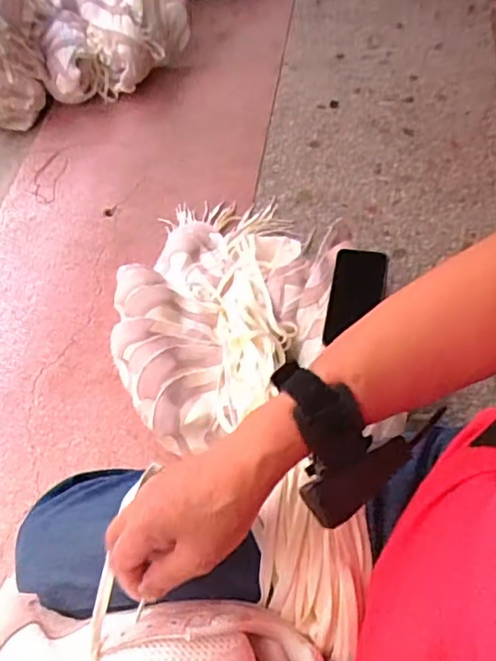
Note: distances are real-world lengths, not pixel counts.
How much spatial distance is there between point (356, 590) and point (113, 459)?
589mm

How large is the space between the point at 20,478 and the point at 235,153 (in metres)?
0.830

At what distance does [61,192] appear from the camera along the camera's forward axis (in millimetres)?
1181

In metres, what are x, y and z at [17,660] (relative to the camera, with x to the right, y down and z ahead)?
(-0.144, 0.207, 0.344)

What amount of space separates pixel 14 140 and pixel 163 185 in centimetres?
35.4

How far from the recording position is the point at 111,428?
92.0 centimetres

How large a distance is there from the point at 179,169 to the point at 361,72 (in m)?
0.547

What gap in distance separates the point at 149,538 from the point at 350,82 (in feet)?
4.461

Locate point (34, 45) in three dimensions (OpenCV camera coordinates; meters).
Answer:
(-0.464, -0.619, 1.211)

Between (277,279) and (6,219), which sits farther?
(6,219)

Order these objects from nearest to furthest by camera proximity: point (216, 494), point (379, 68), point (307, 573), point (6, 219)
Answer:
point (216, 494), point (307, 573), point (6, 219), point (379, 68)

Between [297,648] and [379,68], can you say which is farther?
[379,68]

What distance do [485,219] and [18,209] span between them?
37.76 inches

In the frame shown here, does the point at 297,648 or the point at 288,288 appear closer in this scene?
the point at 297,648

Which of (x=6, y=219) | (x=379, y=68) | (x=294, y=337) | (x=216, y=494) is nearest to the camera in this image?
(x=216, y=494)

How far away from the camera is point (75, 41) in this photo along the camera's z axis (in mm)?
1281

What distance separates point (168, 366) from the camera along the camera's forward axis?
780mm

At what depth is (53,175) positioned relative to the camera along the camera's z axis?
1196mm

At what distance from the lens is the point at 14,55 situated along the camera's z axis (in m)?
1.170

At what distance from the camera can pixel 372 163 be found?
4.189 feet

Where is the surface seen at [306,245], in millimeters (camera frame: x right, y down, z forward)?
(114, -168, 1138)

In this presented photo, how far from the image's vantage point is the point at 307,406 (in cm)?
32.4

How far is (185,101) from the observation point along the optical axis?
53.92 inches
